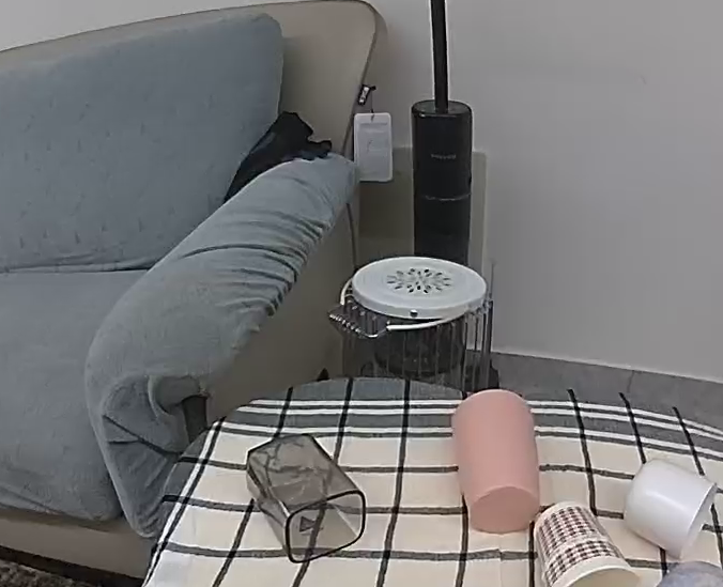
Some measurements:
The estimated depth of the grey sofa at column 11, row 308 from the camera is 1.097 meters.
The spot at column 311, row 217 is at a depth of 0.936 meters.
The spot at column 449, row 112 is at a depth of 1.140 meters.
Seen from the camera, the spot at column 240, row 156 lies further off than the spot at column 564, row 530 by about 0.753 meters.
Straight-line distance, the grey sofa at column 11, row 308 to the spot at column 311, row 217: 0.606 meters.
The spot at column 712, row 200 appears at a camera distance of 1.330 meters.
